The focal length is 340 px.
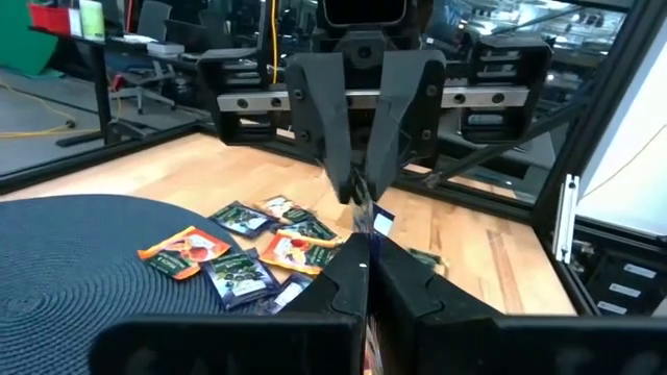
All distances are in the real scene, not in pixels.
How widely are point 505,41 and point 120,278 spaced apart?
0.375 meters

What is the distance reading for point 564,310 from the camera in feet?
1.371

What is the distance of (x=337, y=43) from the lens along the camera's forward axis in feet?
0.628

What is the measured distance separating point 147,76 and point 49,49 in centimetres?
120.3

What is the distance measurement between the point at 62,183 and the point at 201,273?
0.907 feet

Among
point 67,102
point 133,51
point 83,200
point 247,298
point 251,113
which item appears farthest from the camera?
point 67,102

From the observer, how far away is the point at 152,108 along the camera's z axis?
10.770 feet

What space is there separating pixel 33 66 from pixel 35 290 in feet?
14.988

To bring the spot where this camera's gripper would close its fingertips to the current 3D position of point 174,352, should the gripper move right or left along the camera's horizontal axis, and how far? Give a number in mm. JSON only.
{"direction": "left", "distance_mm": 27}

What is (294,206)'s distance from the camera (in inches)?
20.57

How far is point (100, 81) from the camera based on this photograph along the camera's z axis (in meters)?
2.457

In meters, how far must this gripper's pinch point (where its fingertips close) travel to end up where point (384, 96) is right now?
0.084

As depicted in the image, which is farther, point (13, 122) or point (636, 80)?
point (13, 122)

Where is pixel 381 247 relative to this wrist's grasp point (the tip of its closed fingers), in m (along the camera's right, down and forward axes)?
(0.002, -0.003, -0.017)

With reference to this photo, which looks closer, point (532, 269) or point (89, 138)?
point (532, 269)

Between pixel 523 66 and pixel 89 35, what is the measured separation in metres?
2.537

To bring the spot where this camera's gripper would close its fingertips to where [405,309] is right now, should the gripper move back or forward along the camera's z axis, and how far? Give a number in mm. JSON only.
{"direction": "back", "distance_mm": 44}

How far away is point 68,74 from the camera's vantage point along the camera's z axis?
3741mm

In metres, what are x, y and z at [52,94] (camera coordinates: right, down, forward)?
(-2.824, -0.957, 3.316)

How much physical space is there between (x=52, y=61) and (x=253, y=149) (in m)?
4.372

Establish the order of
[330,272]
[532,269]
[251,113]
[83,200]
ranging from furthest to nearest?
[532,269] → [83,200] → [251,113] → [330,272]

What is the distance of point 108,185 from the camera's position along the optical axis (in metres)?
0.480

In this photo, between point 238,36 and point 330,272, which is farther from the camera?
point 238,36

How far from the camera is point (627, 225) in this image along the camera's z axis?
646 mm

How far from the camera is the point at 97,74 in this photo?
243.0cm

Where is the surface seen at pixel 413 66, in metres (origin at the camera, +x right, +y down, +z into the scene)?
(0.037, -0.061, 0.164)

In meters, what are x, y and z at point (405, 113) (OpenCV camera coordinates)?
(0.033, -0.037, 0.160)
